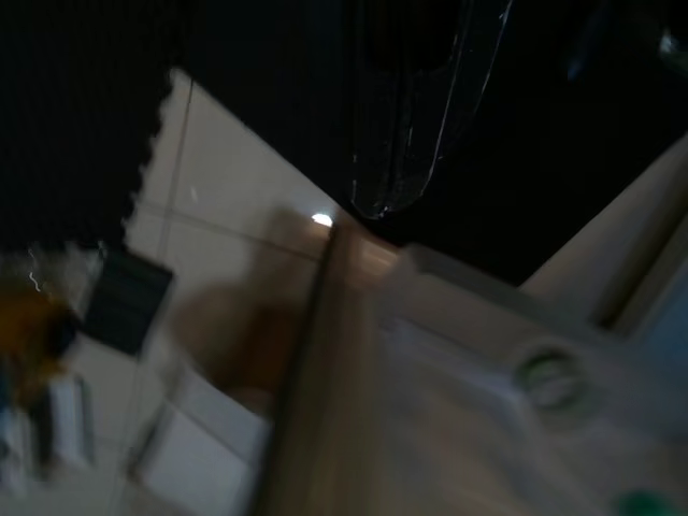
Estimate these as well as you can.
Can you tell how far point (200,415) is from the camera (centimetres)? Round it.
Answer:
Around 45 cm
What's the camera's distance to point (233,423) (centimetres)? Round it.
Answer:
Around 44 cm
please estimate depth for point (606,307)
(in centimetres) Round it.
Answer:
Around 79 cm
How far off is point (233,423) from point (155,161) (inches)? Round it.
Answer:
Around 19 in
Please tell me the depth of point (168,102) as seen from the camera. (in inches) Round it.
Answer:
Around 27 in
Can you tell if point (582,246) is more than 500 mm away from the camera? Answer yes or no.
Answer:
Yes
